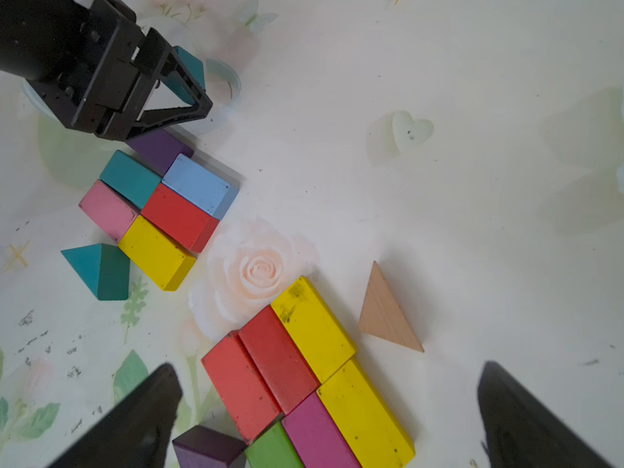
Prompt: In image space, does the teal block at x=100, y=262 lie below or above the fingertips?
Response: above

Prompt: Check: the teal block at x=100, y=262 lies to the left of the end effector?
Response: yes

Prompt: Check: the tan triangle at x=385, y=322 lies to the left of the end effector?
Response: no

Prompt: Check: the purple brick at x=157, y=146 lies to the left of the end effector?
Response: yes

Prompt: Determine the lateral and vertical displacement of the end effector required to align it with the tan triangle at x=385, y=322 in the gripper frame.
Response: 0.034m to the right; 0.066m down

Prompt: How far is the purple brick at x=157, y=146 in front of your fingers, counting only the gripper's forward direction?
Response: about 0.206m

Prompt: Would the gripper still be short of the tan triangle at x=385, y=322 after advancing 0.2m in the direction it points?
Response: no

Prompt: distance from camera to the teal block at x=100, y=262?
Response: about 0.249m

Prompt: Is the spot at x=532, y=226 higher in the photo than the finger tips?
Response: yes

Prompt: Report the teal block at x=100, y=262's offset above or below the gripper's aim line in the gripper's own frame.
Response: 0.068m down

